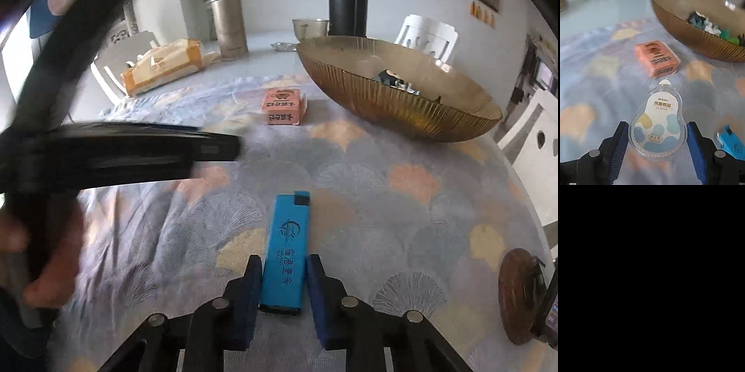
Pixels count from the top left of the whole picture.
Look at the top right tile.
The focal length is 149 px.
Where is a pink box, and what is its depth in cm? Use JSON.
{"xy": [656, 58], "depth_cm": 19.9}
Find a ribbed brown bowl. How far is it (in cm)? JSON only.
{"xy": [711, 44], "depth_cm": 18.2}
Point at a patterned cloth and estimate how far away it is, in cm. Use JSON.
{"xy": [561, 82], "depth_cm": 17.1}
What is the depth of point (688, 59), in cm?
24.0
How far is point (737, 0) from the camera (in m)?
3.246
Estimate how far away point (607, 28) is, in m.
0.262
